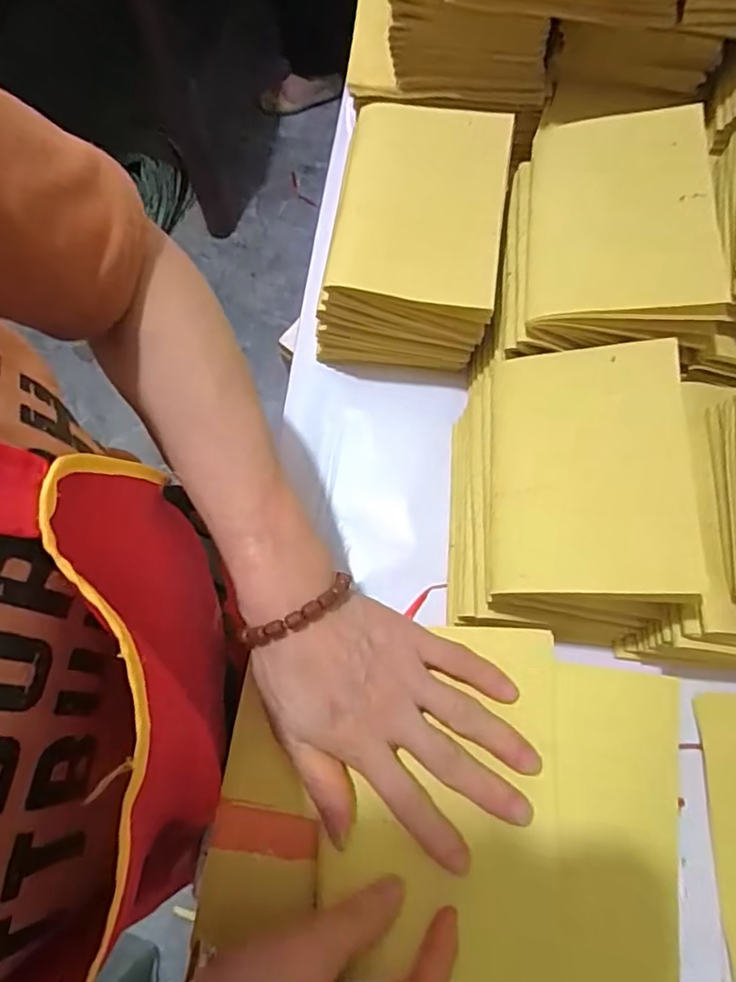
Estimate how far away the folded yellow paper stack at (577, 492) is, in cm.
38.2
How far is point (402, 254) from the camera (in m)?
0.41
